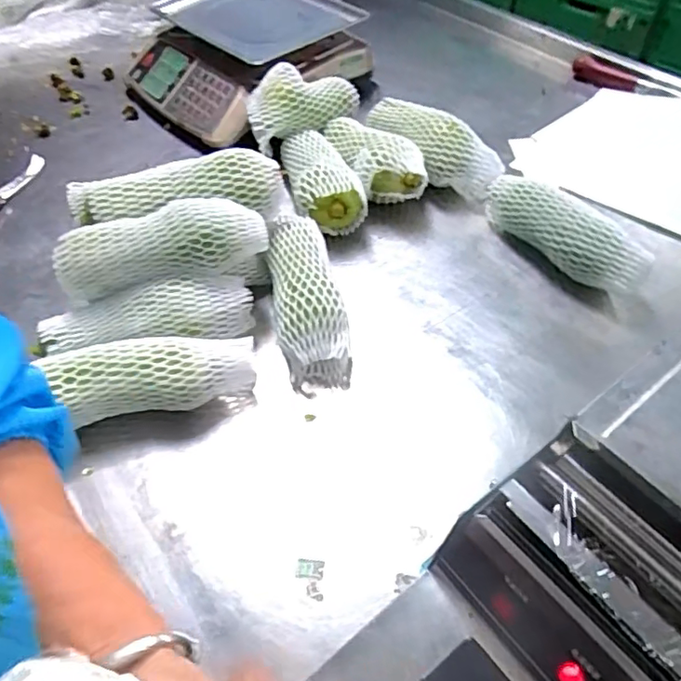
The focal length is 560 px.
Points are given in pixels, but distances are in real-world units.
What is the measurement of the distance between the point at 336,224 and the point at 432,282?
0.15 metres

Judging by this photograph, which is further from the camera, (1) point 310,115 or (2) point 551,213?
(1) point 310,115

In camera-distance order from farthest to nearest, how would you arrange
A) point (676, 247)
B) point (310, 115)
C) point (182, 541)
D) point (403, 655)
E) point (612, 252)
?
point (310, 115) > point (676, 247) > point (612, 252) > point (182, 541) > point (403, 655)

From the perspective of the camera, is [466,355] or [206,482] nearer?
[206,482]

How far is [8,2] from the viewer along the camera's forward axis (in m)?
1.17

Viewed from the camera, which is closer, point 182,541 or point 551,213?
point 182,541

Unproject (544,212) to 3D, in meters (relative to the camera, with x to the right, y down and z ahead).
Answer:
(0.249, -0.156, 0.689)

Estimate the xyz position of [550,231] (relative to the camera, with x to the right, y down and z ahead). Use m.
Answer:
(0.252, -0.131, 0.678)

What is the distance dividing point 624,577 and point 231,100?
830 mm

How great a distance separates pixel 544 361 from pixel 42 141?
842mm

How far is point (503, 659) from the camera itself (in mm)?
344

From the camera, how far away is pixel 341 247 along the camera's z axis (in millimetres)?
774

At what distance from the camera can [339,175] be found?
731mm

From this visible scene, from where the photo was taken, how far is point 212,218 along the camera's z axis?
0.61 m

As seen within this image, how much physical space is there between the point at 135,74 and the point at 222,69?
21.6 cm

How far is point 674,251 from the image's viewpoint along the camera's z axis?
2.344 ft

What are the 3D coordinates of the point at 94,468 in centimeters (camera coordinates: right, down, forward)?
(-24.8, 12.9, 56.9)

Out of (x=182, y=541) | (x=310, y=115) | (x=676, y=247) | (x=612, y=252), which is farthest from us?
(x=310, y=115)

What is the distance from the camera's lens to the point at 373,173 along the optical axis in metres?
0.76

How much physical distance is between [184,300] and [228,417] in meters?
0.14

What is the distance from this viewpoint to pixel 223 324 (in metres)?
0.63

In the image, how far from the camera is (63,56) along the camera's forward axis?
1108 millimetres

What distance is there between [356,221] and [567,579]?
0.55 m
